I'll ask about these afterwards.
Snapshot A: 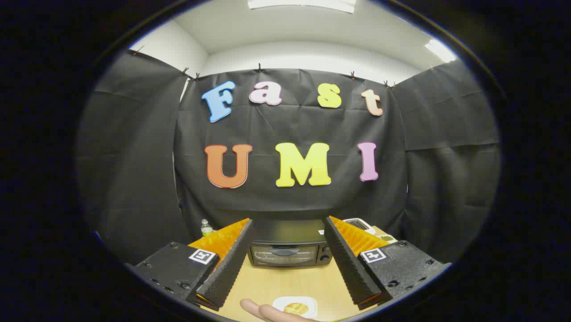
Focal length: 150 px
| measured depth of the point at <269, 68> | 97.6 cm |
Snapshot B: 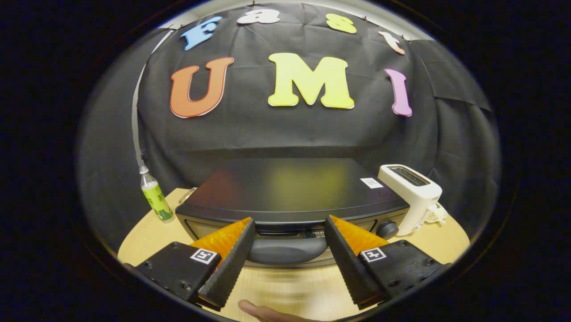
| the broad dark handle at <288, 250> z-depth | 11.3 cm |
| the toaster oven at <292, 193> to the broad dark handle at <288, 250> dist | 9.3 cm |
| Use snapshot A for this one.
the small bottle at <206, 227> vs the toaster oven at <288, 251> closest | the toaster oven |
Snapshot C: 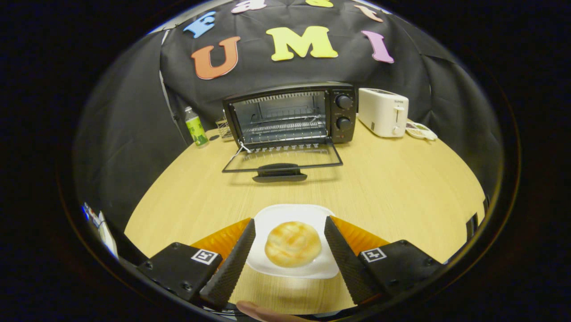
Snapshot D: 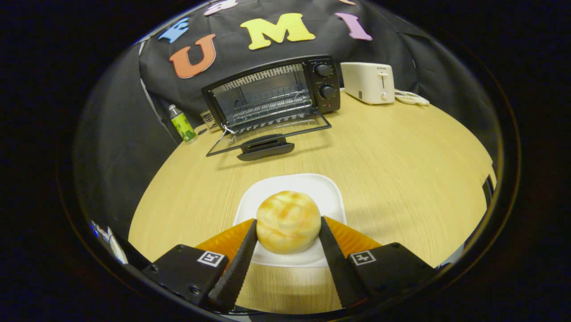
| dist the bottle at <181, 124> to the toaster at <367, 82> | 66.1 cm |
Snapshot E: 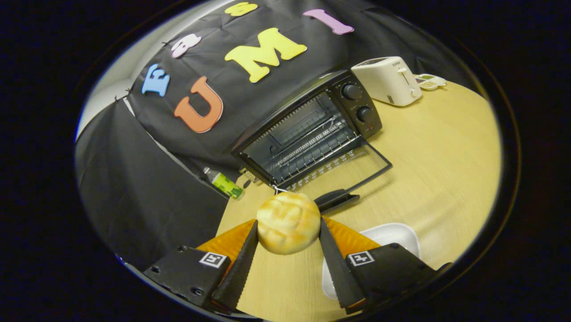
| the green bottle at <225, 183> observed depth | 53.3 cm |
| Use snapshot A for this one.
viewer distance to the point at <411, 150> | 89.9 cm |
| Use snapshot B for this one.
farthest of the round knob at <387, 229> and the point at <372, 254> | the round knob at <387, 229> |
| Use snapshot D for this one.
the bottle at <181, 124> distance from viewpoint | 43.5 cm |
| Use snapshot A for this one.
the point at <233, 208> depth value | 81.8 cm |
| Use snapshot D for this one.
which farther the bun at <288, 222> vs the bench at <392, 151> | the bench |
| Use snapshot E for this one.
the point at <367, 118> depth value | 26.0 cm |
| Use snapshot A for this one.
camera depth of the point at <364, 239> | 8.8 cm |
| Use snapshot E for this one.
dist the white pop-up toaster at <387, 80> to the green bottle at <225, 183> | 66.3 cm |
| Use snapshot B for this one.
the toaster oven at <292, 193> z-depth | 19.3 cm |
